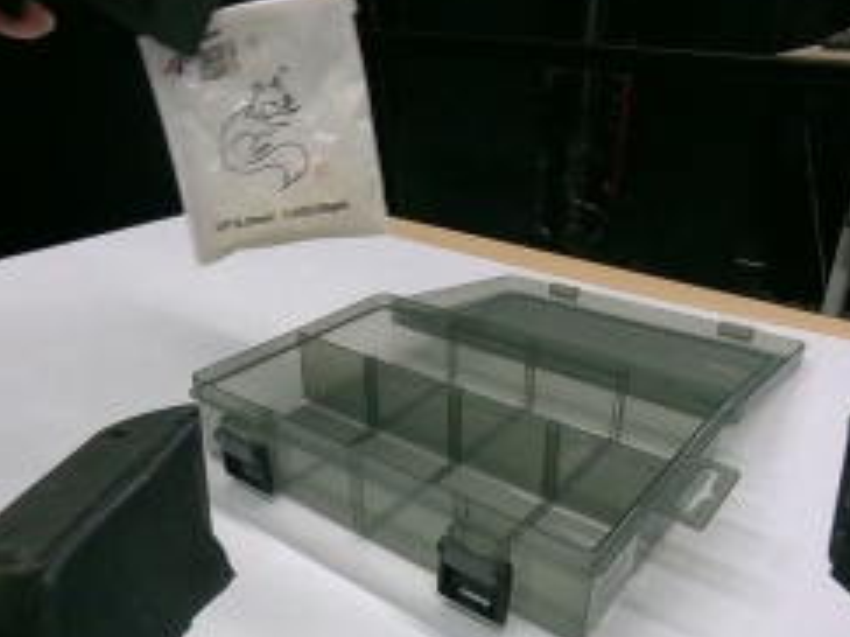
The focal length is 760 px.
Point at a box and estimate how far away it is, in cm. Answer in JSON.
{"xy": [487, 418], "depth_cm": 32.3}
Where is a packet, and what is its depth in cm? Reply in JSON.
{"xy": [260, 99], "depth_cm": 26.4}
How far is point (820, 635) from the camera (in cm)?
25.5
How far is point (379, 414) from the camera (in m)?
0.361
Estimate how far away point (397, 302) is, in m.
0.418
